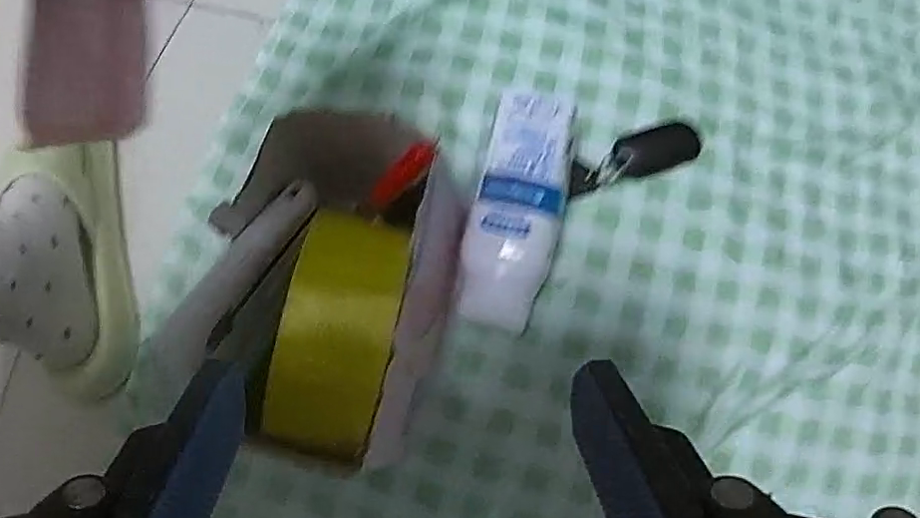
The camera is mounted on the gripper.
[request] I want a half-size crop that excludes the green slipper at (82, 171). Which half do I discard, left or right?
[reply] left
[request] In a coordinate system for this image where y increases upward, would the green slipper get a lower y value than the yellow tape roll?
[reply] no
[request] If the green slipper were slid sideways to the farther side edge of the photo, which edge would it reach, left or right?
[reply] right
